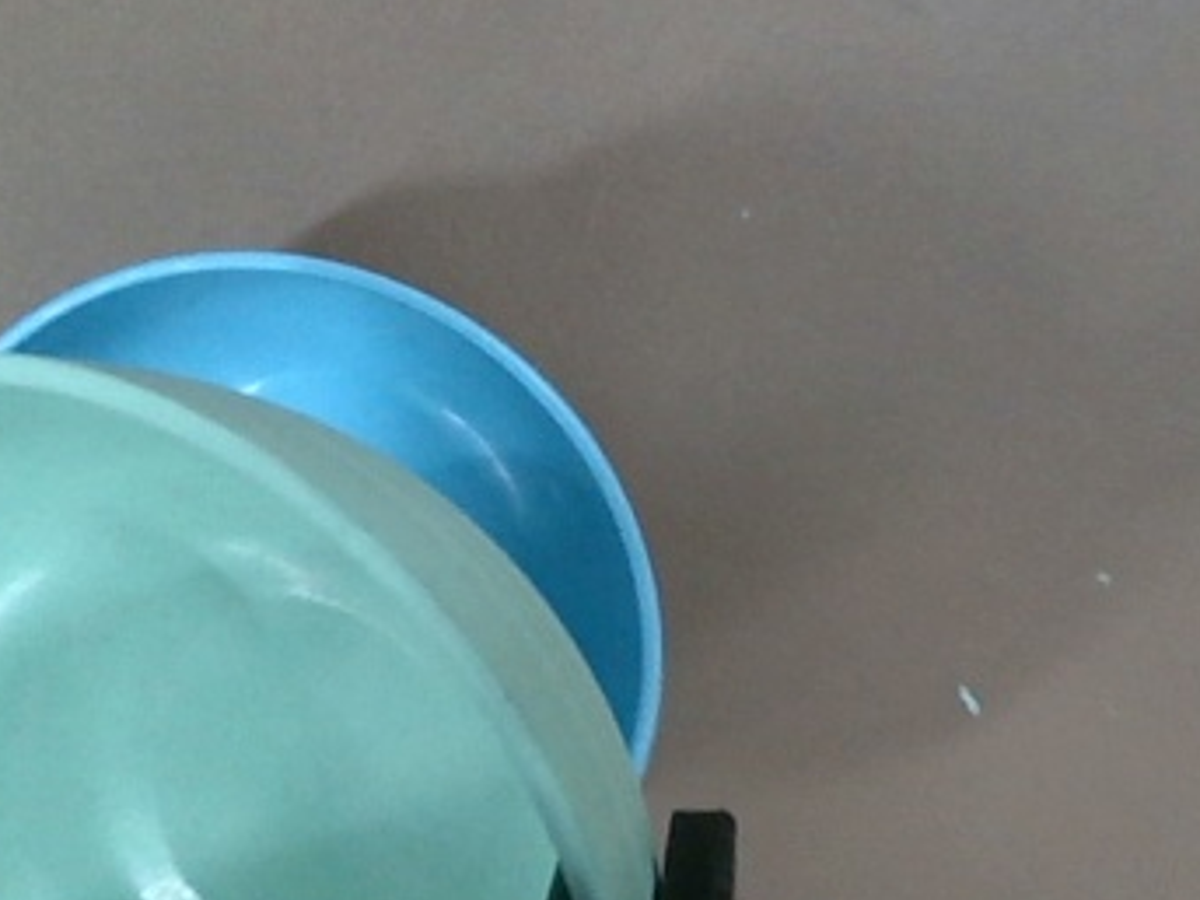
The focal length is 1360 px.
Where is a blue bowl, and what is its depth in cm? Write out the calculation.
Pixel: (330, 341)
Edges: (131, 268), (660, 611)
Size in pixels = √((660 - 131)² + (611 - 268)²) = 630 px
True size ≈ 10.4 cm
Depth = focal length × true size / size in pixels = 1360 × 10.4 / 630 = 22.5 cm
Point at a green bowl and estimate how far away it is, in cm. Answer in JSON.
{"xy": [75, 709], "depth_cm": 18.8}
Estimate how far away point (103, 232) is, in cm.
26.7
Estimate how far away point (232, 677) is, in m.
0.192
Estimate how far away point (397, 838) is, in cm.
19.2
